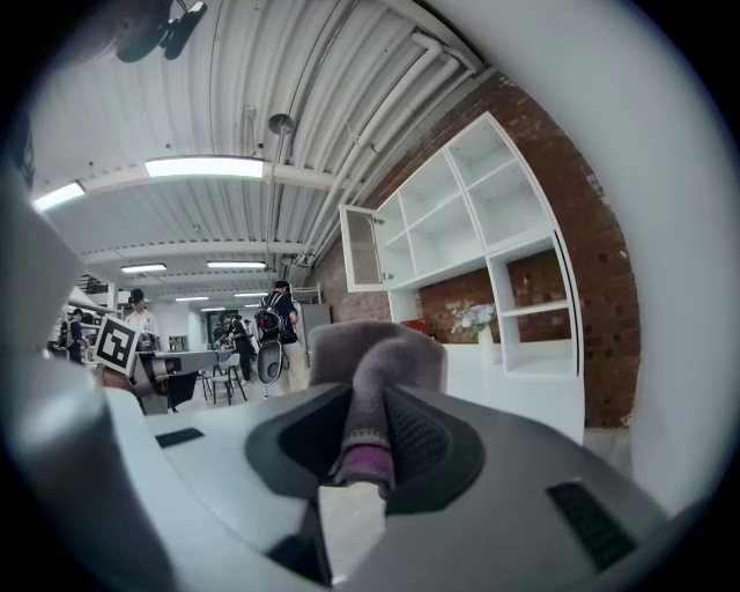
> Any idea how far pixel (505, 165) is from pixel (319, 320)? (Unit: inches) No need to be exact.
About 117 in
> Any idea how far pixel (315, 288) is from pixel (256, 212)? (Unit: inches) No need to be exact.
About 75 in
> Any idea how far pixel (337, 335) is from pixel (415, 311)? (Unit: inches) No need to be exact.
About 50 in
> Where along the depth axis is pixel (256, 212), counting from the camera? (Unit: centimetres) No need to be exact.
About 227 cm
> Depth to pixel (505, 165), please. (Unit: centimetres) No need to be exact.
About 51 cm
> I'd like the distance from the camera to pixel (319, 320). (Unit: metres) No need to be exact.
About 2.91 m
